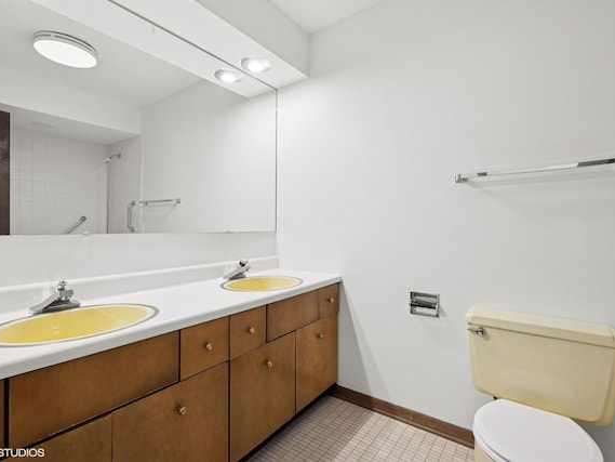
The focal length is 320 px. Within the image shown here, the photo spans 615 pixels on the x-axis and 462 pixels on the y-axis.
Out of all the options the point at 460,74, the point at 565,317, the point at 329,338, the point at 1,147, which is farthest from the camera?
the point at 329,338

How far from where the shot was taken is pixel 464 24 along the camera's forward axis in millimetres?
1674

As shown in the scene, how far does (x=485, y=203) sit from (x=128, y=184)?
1801 millimetres

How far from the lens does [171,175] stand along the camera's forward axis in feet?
5.89

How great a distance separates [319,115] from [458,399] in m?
1.89

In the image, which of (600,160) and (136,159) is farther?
(136,159)

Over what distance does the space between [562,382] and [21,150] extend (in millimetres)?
2352

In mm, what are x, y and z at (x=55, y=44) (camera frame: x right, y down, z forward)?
(-1074, -792, 1329)

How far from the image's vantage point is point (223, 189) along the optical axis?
2.14 metres

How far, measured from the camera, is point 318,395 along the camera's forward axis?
193 cm

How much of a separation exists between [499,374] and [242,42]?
211cm

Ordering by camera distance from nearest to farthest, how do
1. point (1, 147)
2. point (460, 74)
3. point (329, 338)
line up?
1. point (1, 147)
2. point (460, 74)
3. point (329, 338)

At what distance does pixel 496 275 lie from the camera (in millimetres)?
1580

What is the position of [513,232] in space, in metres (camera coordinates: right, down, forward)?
(0.99, 0.01, 1.54)

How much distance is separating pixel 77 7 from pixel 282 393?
2010mm

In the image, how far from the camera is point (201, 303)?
1338mm

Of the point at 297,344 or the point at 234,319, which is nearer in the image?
the point at 234,319

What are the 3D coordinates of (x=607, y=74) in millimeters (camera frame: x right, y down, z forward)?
(1254, -655, 1349)

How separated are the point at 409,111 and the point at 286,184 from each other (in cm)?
94

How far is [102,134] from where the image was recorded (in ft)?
4.87

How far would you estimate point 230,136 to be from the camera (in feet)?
7.25

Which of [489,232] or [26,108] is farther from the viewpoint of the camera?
[489,232]

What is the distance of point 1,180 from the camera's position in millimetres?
1196
